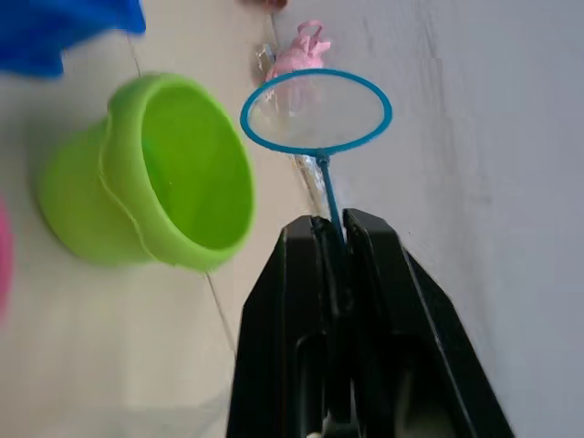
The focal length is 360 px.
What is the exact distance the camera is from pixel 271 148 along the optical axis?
0.580 feet

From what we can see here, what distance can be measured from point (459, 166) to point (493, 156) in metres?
0.057

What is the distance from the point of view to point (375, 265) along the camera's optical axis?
6.5cm

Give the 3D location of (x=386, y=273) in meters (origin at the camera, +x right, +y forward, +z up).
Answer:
(0.017, 0.064, -0.010)

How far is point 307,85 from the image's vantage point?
202mm

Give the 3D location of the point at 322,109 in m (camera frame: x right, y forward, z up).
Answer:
(0.016, 0.189, 0.055)

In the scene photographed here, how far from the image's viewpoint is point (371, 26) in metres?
0.631

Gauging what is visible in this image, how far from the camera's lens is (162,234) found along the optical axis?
0.180 m

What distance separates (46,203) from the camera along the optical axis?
0.648 ft

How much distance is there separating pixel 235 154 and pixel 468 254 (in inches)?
22.54

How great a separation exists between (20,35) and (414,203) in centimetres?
62.0

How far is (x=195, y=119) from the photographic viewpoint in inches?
9.67

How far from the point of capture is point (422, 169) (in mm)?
662

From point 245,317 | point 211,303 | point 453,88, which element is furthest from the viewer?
point 453,88

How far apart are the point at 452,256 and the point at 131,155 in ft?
2.131

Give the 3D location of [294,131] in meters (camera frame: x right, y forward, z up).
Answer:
(0.001, 0.179, 0.041)

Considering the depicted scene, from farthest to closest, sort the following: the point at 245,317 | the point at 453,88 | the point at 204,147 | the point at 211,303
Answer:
the point at 453,88 > the point at 211,303 > the point at 204,147 > the point at 245,317

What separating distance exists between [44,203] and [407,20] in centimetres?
62.7

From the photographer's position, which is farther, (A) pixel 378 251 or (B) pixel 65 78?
(B) pixel 65 78

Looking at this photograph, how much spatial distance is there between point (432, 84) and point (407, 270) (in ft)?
2.135

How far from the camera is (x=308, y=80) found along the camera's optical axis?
0.204 metres

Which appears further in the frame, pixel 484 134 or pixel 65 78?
pixel 484 134
